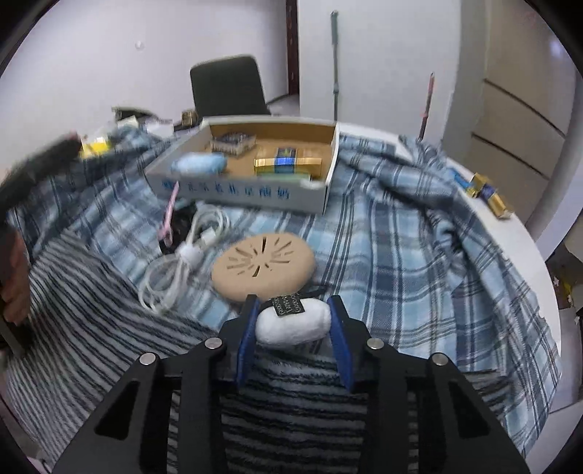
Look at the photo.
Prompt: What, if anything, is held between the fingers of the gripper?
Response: The gripper appears to be holding a white, rounded object with a dark patch on top.

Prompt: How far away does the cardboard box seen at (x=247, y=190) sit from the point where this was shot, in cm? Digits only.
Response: 23.0

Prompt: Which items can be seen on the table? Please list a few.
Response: A tan disc, an open box, a coiled white cord and patterned cloth

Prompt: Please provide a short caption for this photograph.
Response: A robotic gripper reaches over a cloth-covered table bearing several objects.

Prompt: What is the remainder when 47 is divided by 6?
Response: The remainder is 5

